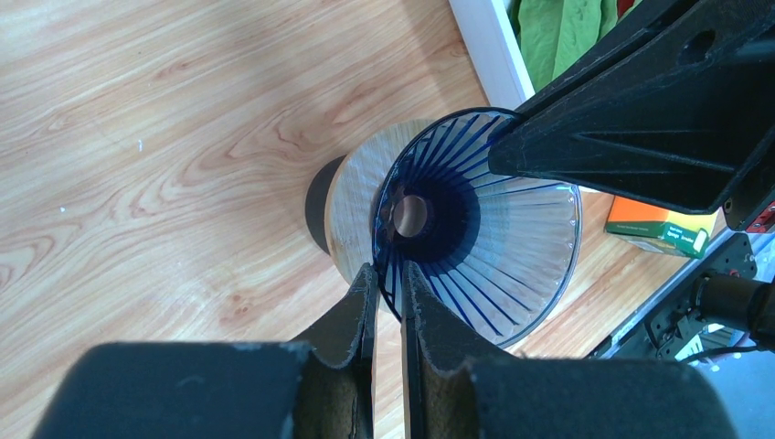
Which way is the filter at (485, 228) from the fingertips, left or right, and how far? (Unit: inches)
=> 1.8 in to the right
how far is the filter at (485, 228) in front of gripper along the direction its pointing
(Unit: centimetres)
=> 4.2 cm
